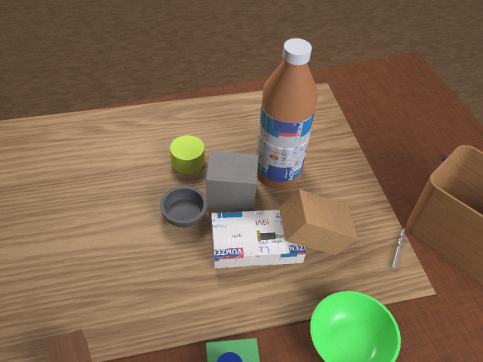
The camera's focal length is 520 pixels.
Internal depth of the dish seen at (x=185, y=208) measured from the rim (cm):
1.6
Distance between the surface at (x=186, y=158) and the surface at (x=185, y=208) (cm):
6.9
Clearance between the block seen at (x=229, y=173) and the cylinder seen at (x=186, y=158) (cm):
2.2
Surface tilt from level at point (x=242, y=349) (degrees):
0
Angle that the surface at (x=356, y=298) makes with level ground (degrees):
63
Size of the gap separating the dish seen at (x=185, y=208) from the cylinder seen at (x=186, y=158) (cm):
3.8
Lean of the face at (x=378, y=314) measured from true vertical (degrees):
30
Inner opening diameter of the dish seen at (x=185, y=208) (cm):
5.0
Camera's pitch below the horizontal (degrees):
50
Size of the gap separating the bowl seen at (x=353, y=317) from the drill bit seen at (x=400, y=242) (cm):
7.0
